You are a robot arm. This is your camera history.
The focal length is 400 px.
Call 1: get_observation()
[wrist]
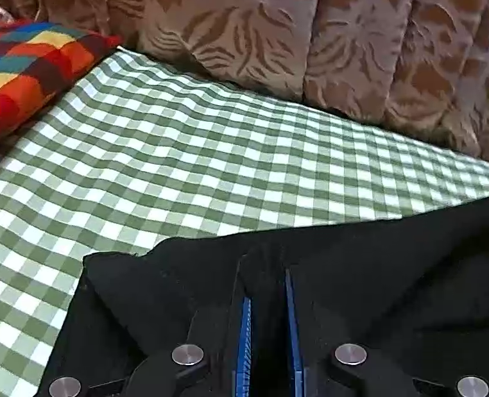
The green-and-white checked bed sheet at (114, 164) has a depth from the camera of 35.1cm.
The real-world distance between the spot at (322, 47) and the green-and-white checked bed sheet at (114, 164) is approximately 27.6cm.
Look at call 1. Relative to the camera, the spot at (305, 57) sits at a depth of 45.6cm.
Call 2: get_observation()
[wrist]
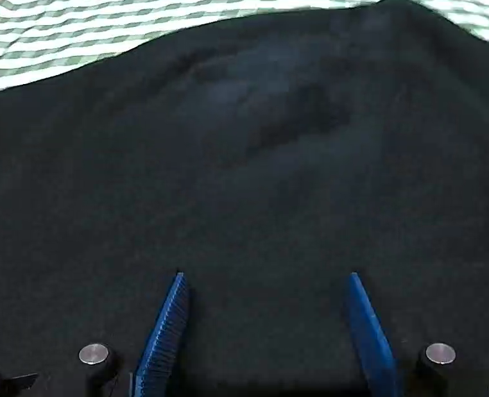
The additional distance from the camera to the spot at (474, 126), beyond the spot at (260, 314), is 3.2cm.
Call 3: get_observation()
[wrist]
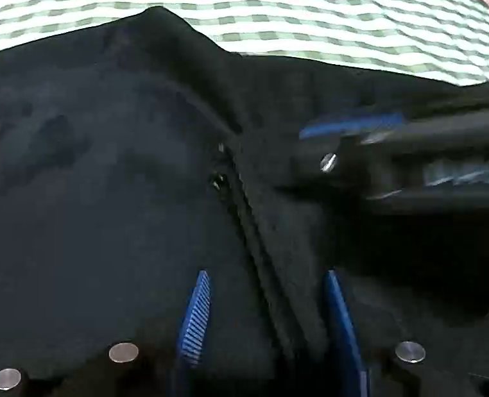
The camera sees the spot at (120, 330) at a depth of 13.0cm.
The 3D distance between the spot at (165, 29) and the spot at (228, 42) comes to 8.5cm.
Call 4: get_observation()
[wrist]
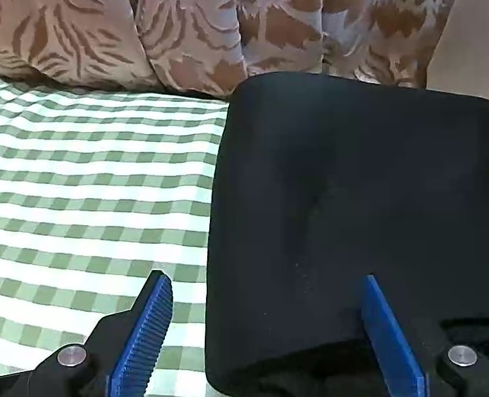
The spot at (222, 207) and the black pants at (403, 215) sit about 9.4cm from each other.
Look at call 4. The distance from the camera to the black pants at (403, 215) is 19.1cm.
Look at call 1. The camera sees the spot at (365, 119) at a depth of 49.7cm.
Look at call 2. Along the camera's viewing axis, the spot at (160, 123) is 17.8cm out.
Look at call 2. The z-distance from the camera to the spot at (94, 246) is 14.6cm.
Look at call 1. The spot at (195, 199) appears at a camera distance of 33.4cm.
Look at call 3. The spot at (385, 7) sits 37.1cm from the camera.
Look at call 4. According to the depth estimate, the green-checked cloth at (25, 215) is 27.6cm from the camera.
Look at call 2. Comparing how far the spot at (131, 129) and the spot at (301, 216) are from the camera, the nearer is the spot at (301, 216).
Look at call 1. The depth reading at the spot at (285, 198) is 35.2cm.
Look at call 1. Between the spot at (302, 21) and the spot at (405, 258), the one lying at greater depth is the spot at (302, 21).
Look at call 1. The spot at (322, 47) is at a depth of 44.4cm.
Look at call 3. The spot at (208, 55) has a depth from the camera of 19.7cm.
